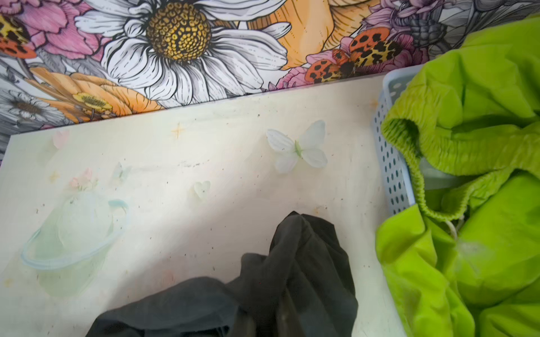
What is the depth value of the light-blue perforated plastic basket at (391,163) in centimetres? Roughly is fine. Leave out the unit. 25
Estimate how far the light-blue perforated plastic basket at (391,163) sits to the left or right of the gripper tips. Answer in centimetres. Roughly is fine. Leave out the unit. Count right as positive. 17
